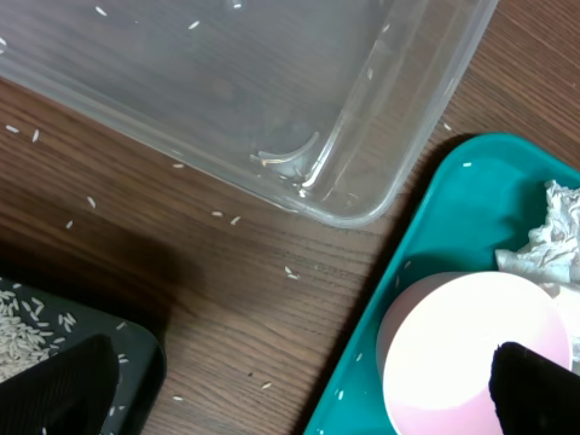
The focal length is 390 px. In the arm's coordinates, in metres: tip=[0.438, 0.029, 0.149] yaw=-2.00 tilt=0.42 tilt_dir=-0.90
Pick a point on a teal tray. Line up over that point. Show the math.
Teal tray: at (482, 206)
Where the gripper would land: (255, 251)
Offset right in the image ≈ 0.152 m
Offset up in the image ≈ 0.028 m
Image right, in the arm's axes = (cos(yaw), sin(yaw)) = (cos(-2.00), sin(-2.00)) = (-0.416, -0.909)
Image up, in the arm's axes = (-sin(yaw), cos(yaw)) = (0.909, -0.416)
Move = offset right × image right + offset up × image up = 0.152 × (-0.416, -0.909) + 0.028 × (0.909, -0.416) = (-0.038, -0.150) m
Goal = tip + move = (0.438, 0.029) + (-0.038, -0.150) = (0.400, -0.121) m
Length of the move = √((-0.038)² + (-0.150)²) = 0.155 m
Lined up to begin with (within 0.02 m)? 0.155 ≥ 0.02, so no
